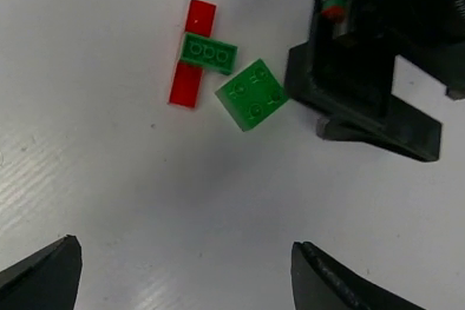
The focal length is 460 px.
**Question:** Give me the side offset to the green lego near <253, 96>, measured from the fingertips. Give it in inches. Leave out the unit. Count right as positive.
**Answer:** +1.4

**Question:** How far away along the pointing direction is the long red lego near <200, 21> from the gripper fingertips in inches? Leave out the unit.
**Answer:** 6.7

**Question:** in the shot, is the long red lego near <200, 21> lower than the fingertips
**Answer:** no

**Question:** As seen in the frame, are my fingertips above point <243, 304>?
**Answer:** yes

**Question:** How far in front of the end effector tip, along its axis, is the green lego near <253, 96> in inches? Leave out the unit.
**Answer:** 5.6

